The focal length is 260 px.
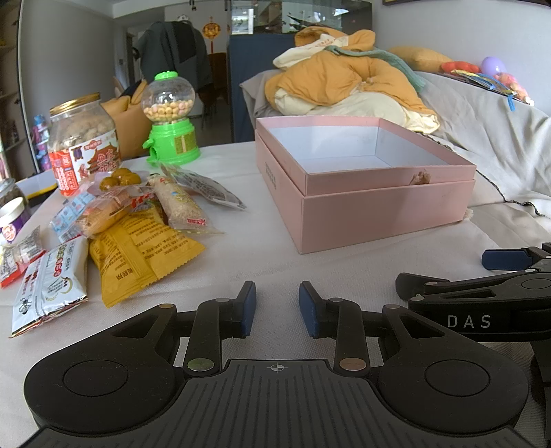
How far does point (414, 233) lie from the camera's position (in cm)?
22.4

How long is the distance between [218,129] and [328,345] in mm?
2775

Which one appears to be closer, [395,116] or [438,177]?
[438,177]

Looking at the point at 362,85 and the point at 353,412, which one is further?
the point at 362,85

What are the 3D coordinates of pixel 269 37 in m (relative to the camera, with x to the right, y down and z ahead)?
(-0.038, -1.147, 1.248)

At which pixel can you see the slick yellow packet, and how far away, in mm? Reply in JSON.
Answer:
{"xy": [141, 252], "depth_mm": 171}

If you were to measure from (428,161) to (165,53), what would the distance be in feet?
4.408

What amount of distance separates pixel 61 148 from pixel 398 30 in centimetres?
178.3

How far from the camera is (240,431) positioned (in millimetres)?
39

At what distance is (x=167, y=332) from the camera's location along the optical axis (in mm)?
76

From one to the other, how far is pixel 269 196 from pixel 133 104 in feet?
4.570

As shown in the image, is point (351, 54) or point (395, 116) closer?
point (395, 116)

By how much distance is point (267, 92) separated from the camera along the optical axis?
1.129m

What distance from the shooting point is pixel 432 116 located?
830mm

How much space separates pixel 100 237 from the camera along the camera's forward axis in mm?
185

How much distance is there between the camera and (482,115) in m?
0.638

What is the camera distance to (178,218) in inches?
8.11

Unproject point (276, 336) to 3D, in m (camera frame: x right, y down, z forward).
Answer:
(0.000, 0.064, 0.142)
